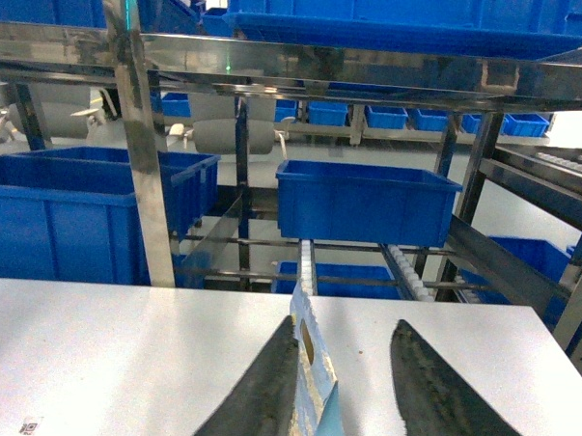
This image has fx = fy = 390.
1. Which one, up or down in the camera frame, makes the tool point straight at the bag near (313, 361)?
Down.
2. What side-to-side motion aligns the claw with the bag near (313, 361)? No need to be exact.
Left 0.01 meters.
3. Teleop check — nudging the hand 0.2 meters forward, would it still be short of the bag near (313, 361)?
No.
